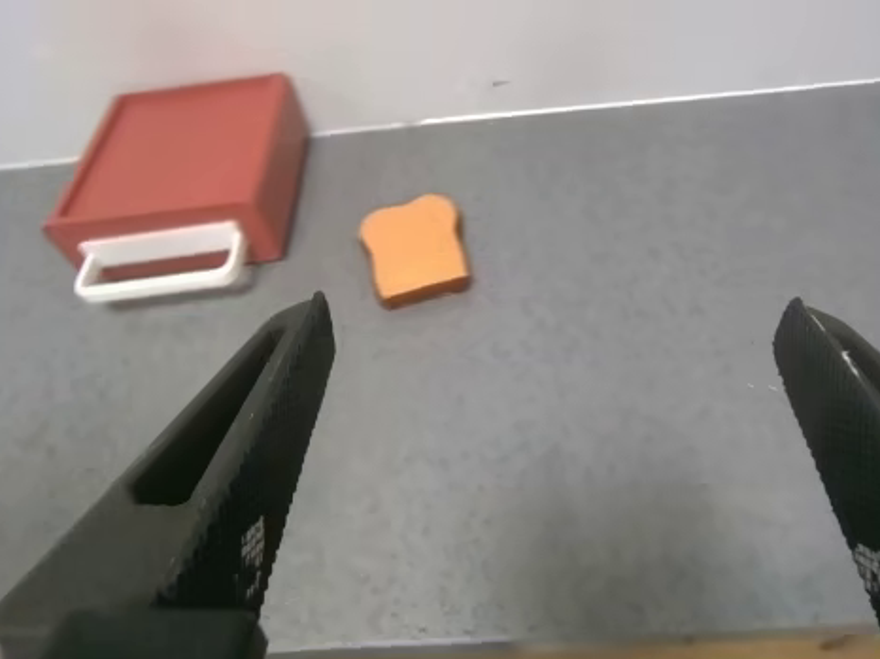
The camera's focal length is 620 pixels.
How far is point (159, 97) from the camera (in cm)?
66.4
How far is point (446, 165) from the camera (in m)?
0.66
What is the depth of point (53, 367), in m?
0.55
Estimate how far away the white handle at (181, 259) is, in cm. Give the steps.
Real size ≈ 15.5 cm
Opposite edges: (78, 274), (244, 251)
Size in pixels = √((244 − 78)² + (274 − 251)²) = 168 px
Depth = focal length × real size ÷ size in pixels = 620 × 15.5 ÷ 168 = 57.2 cm
